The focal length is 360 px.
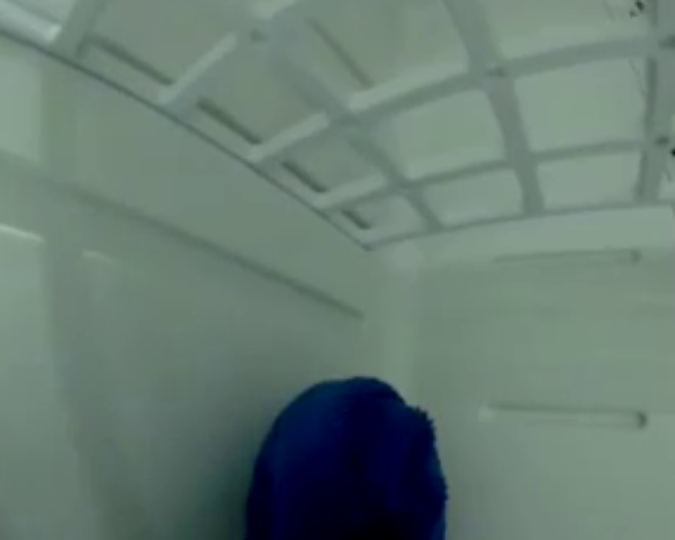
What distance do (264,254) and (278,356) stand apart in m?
0.030

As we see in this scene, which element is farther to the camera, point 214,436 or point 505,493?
point 505,493

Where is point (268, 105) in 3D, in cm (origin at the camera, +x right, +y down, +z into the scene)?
(-2.2, -5.4, 12.0)

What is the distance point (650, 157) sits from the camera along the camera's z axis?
7.9cm

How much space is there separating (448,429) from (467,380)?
0.069 ft

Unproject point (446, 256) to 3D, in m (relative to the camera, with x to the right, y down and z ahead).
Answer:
(0.047, -0.007, 0.157)

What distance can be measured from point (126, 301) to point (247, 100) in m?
0.073

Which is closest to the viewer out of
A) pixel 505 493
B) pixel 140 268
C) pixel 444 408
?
pixel 140 268

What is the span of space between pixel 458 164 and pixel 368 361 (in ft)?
0.263

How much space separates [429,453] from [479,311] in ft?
0.256

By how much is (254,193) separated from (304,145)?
0.020 metres

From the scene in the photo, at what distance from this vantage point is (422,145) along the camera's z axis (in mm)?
181

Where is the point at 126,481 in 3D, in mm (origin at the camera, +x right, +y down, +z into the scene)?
(-46, 41, 60)

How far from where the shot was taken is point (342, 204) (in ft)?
0.424

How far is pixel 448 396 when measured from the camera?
13.0 cm

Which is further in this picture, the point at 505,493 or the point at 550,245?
the point at 550,245

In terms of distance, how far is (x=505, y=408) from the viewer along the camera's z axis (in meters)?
0.116

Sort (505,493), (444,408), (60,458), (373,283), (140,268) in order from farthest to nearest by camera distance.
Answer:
(373,283) → (444,408) → (505,493) → (140,268) → (60,458)

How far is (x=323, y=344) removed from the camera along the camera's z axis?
0.122 meters

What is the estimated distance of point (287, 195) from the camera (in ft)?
0.397

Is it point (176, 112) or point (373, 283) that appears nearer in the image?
point (176, 112)

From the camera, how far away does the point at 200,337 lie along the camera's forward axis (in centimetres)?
8.5

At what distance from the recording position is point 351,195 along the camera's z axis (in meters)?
0.125
